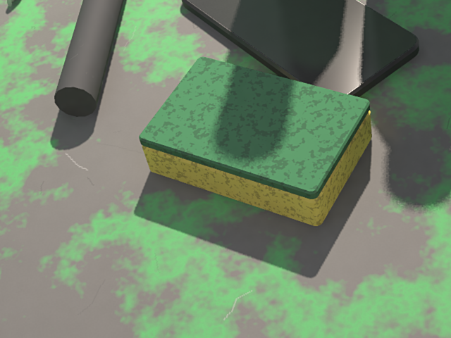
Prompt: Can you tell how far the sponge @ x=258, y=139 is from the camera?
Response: 487 mm

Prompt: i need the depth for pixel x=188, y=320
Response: 457 mm

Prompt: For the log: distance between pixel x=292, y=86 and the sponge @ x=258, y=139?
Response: 40 mm

